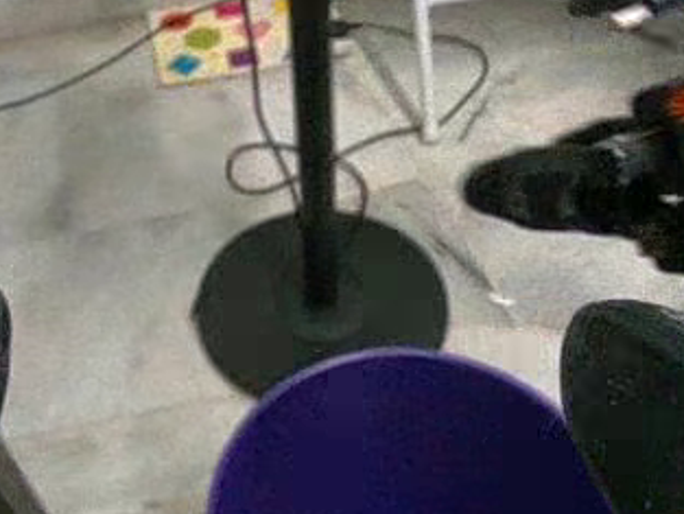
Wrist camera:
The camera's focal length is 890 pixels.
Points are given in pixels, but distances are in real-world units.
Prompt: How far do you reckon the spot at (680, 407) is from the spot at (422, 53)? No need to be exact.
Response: 44in

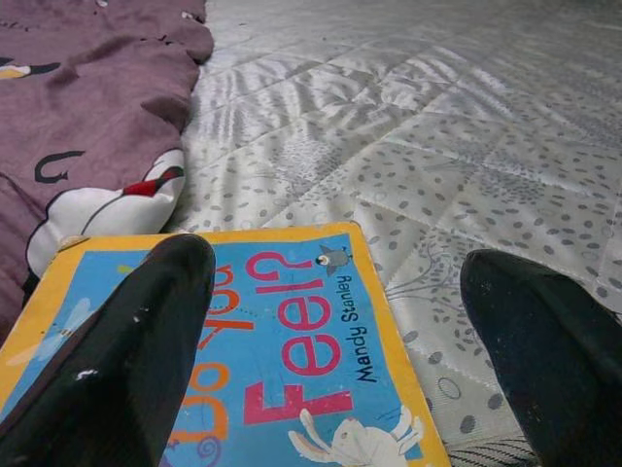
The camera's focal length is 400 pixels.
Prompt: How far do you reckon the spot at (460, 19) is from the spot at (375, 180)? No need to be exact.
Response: 26in

